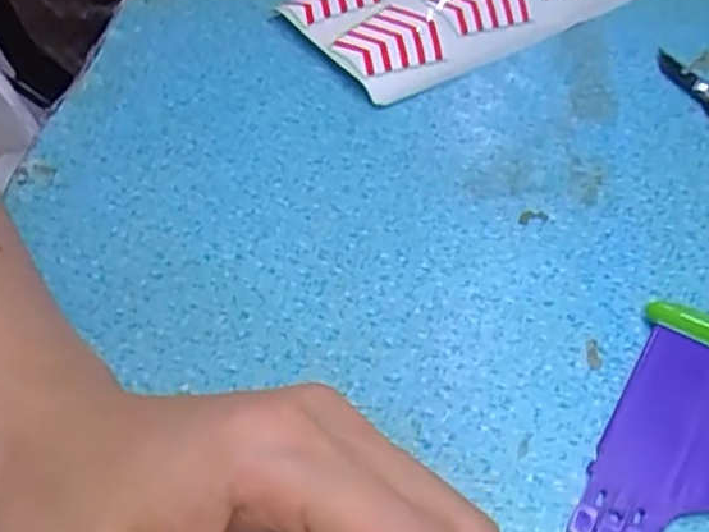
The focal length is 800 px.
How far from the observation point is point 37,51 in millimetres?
630

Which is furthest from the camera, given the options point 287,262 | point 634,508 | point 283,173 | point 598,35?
point 598,35

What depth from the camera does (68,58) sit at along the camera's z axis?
1.997 ft

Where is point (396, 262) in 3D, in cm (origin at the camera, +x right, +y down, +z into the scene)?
(1.5, -0.1, 29.3)

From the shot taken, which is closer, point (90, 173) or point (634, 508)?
point (634, 508)

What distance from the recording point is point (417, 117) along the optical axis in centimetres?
34.5

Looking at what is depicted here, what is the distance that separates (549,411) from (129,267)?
0.515 ft

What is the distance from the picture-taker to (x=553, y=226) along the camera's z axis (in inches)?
11.88

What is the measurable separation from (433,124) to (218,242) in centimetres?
10.7

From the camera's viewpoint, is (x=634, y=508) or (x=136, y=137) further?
(x=136, y=137)

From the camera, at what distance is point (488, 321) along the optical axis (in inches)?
10.73

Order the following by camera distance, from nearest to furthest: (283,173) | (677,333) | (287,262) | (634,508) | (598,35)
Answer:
(634,508)
(677,333)
(287,262)
(283,173)
(598,35)

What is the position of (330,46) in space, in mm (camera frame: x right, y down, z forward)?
(-11, -101, 366)

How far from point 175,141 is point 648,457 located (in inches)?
8.78

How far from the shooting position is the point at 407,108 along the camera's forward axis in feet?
1.144

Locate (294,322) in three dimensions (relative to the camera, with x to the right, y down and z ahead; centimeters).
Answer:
(-2.0, 2.0, 27.7)

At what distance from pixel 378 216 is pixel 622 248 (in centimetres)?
9.4

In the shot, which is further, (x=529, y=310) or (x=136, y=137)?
(x=136, y=137)

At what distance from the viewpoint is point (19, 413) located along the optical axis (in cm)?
20.4

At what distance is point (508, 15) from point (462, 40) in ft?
0.091

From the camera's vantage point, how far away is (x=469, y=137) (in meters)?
0.335

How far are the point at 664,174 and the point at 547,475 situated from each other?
0.145 metres

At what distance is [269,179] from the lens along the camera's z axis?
324mm
